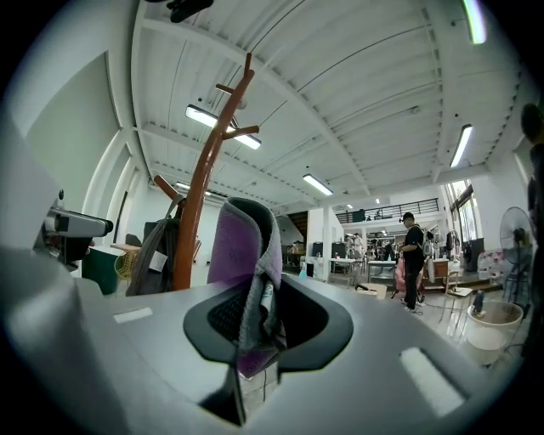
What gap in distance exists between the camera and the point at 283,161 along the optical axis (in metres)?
2.682

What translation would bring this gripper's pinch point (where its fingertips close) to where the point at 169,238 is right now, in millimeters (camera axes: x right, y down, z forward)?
(-186, -5, 94)

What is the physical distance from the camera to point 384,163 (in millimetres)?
2114

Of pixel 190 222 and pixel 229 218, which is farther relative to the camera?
pixel 190 222

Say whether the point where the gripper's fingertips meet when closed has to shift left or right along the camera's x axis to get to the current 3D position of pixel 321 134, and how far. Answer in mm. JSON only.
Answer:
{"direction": "right", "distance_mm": 808}

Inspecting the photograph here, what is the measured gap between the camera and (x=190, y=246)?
19.1 centimetres

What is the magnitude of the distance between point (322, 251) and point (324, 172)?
2.573 m

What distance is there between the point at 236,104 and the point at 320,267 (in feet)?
13.891

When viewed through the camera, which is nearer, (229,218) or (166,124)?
(229,218)

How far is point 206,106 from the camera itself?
1442mm

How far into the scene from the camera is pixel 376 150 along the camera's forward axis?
6.135ft

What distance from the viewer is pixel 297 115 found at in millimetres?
1557

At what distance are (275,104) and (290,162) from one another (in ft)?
4.436

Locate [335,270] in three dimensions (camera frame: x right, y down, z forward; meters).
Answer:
(2.021, 1.858, 3.688)

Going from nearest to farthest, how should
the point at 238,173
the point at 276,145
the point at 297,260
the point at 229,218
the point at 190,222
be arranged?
1. the point at 229,218
2. the point at 190,222
3. the point at 276,145
4. the point at 238,173
5. the point at 297,260

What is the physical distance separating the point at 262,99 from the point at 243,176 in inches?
87.33

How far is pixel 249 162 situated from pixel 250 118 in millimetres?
1195

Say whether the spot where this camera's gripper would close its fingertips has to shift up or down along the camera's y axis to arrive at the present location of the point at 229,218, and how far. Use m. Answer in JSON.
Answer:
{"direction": "up", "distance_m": 0.048}

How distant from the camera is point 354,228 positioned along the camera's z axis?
173.74 inches

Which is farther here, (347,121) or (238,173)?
(238,173)

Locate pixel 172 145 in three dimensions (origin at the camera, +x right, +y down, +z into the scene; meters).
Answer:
(-2.210, -1.484, 2.205)

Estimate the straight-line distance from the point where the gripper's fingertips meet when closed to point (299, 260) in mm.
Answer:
4800

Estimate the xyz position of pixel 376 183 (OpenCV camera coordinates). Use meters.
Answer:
(2.834, -0.796, 2.909)

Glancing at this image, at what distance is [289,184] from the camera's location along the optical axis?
3668mm

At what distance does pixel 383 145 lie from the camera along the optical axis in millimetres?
1704

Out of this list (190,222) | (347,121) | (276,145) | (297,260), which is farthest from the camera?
(297,260)

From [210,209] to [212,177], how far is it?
1.357 metres
